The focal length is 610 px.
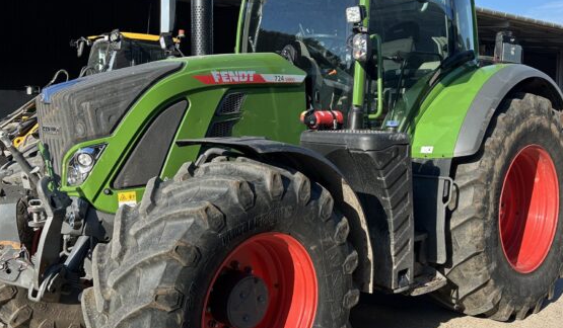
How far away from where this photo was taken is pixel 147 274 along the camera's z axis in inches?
93.1

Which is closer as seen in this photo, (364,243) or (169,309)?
(169,309)

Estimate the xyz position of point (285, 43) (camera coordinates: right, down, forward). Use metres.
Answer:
(0.03, -0.79, 3.95)

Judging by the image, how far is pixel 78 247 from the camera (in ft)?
9.27

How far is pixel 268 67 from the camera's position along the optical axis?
11.3 feet

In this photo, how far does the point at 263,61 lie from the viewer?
11.3 ft

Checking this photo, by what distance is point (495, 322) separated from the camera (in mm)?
4096

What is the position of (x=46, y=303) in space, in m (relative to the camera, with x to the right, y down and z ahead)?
(-1.38, 0.82, 3.60)

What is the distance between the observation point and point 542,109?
426 cm

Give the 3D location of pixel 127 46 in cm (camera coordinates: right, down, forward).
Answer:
(-295, -226, 1166)

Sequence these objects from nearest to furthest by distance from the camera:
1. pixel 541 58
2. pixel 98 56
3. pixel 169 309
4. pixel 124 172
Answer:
pixel 169 309, pixel 124 172, pixel 98 56, pixel 541 58

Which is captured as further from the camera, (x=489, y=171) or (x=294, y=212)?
(x=489, y=171)

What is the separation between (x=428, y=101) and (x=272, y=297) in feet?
5.89

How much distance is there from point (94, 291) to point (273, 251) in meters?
0.89

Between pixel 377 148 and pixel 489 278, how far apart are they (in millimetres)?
1256

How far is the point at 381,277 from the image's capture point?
129 inches

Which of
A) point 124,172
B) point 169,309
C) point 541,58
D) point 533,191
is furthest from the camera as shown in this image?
point 541,58

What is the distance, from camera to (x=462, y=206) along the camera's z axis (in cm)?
372

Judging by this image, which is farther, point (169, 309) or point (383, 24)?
point (383, 24)

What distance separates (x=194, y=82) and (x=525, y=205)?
112 inches

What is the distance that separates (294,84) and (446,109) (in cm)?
107

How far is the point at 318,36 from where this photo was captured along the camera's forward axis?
12.6 feet

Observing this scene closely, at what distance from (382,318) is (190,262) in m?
2.20
